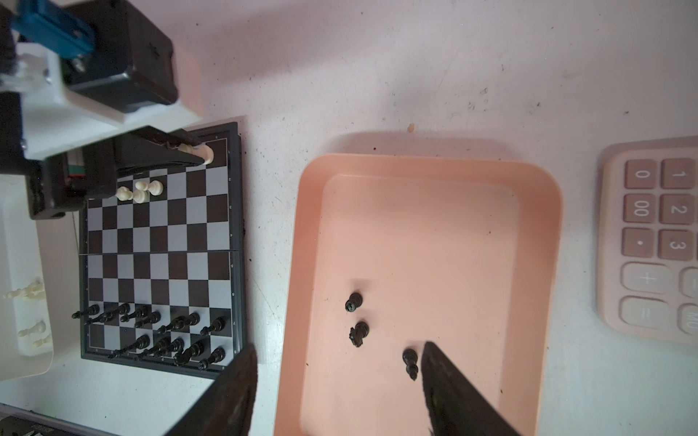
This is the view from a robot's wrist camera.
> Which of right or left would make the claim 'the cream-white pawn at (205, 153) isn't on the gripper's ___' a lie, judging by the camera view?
left
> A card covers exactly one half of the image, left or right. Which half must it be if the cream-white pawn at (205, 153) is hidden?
left
